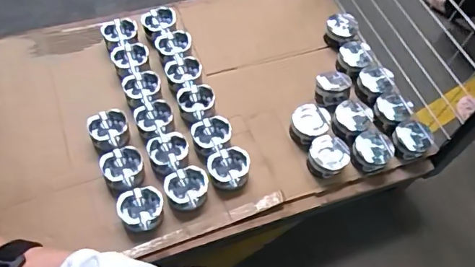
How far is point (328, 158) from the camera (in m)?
0.972
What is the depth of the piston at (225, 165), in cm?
97.3
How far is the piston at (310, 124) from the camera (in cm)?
104.7
